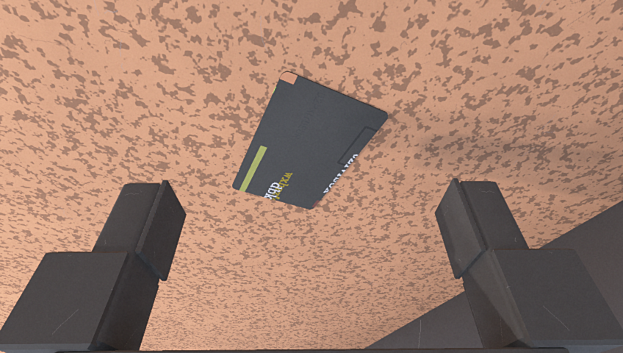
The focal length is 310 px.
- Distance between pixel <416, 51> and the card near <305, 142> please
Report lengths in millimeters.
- Approximately 66 mm.
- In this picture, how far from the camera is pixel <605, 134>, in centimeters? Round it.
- Approximately 16 cm.
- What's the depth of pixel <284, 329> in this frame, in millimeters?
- Approximately 413 mm.
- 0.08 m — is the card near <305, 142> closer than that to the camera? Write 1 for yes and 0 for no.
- 0
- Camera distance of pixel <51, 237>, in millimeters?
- Approximately 233 mm.
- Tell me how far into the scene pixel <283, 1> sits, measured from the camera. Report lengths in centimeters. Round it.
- Approximately 11 cm.
